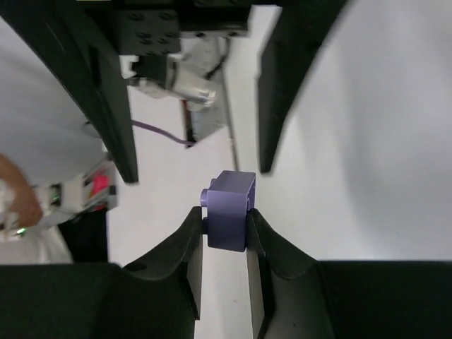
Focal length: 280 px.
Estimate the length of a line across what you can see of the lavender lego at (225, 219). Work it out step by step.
Actual span ≈ 4.2 cm
Edges: (223, 250), (229, 171)
Span in pixels = √((229 − 223)² + (250 − 171)²) = 79 px
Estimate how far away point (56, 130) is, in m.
1.389
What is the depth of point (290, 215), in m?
0.376
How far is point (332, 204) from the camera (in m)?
0.332
